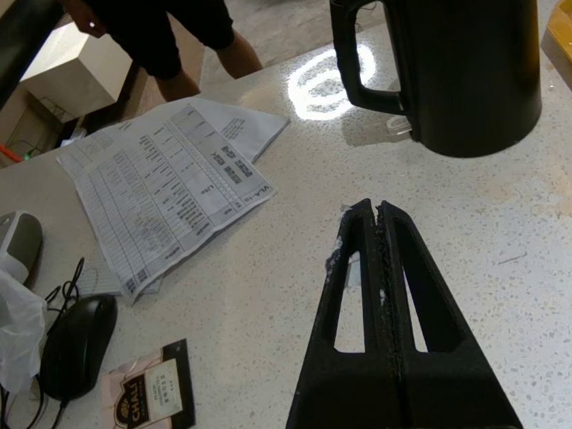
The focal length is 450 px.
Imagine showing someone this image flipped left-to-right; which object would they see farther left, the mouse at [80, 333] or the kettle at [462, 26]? The kettle.
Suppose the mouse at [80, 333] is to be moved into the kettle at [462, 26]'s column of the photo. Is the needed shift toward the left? No.
